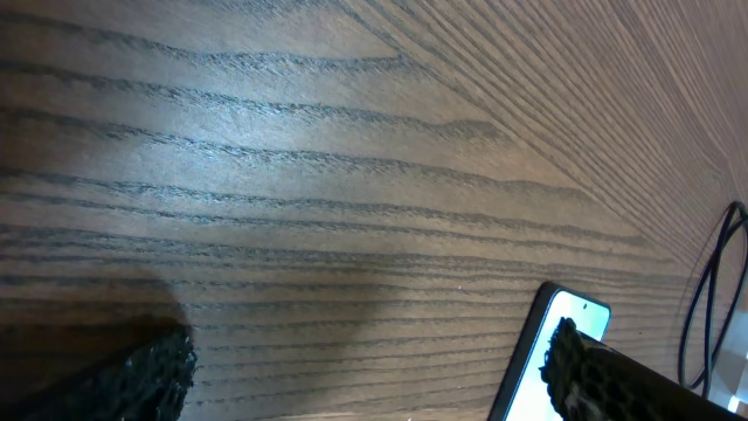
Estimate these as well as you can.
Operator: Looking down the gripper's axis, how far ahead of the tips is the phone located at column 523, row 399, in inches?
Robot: 2.3
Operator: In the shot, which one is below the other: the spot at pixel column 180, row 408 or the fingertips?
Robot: the spot at pixel column 180, row 408
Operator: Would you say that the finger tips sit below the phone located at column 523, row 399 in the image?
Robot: no
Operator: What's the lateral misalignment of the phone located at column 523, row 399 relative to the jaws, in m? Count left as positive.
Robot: -0.076
